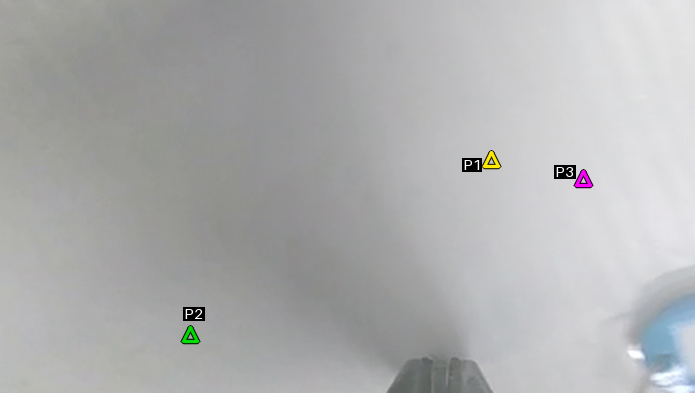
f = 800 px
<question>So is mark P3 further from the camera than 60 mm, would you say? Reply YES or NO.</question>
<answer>YES</answer>
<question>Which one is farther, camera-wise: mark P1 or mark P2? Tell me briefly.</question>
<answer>Mark P2 sits farther back.</answer>
